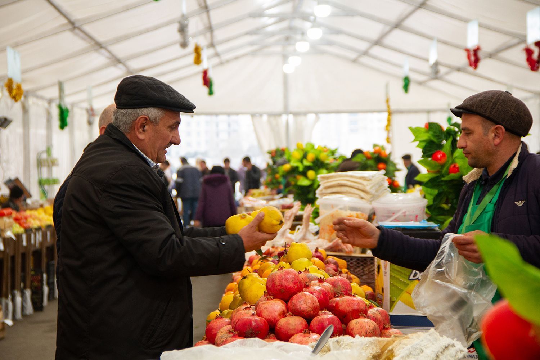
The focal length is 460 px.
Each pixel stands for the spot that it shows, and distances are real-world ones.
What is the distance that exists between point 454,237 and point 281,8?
1196cm

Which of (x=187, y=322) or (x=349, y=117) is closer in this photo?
(x=187, y=322)

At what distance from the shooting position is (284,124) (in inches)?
625

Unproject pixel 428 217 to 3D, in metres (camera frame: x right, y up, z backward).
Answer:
(1.06, -0.25, -3.08)

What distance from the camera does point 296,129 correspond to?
626 inches

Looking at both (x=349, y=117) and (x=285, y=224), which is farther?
(x=349, y=117)

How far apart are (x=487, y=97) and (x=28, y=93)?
1011cm

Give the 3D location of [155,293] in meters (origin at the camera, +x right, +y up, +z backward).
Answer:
(-0.38, -0.37, -1.52)

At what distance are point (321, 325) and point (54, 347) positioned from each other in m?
3.42

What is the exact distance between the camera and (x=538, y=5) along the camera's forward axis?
25.1 ft

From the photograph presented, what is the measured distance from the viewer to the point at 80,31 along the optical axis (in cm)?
856

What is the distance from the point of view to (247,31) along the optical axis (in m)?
13.3

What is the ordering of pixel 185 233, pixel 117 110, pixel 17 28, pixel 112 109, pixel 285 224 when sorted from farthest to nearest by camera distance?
pixel 17 28 > pixel 285 224 > pixel 112 109 > pixel 185 233 > pixel 117 110

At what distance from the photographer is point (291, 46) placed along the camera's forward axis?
15.5 meters

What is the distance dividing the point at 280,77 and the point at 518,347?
1571cm

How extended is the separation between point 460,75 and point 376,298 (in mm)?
11897

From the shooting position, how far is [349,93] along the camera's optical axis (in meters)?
15.6

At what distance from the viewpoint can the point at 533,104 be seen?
40.0 ft

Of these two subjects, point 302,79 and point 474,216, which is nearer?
point 474,216

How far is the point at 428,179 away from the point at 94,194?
7.27 feet

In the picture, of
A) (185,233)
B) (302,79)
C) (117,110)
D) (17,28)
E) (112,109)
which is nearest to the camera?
(117,110)

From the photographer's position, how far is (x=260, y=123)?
15930 mm

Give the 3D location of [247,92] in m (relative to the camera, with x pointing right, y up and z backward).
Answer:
(-0.77, 2.96, -15.71)
